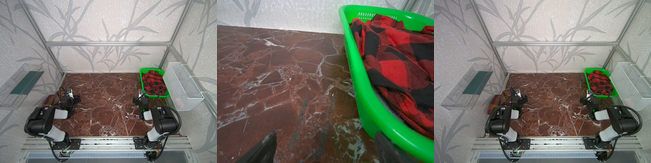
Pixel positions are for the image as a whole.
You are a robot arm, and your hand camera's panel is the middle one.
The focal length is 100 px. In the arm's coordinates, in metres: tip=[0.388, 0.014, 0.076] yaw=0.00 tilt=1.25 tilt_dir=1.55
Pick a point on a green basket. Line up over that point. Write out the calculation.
Green basket: pixel (358, 82)
Going straight down, the gripper lands at: (319, 152)
Gap right in the image ~ 0.032 m
Gap up in the image ~ 0.036 m
Image right, in the arm's axes = (cos(yaw), sin(yaw)) = (cos(0.00), sin(0.00)) = (1.000, 0.000)
Image up, in the arm's axes = (-sin(yaw), cos(yaw)) = (0.000, 1.000)
Move = gap right * image right + gap up * image up = 0.032 * (1.000, 0.000) + 0.036 * (0.000, 1.000) = (0.032, 0.036) m
New position = tip + move = (0.388, 0.014) + (0.032, 0.036) = (0.420, 0.050) m
Distance to move = sqrt(0.032**2 + 0.036**2) = 0.048 m
Lined up before moving (within 0.02 m)? 0.048 >= 0.02, so no
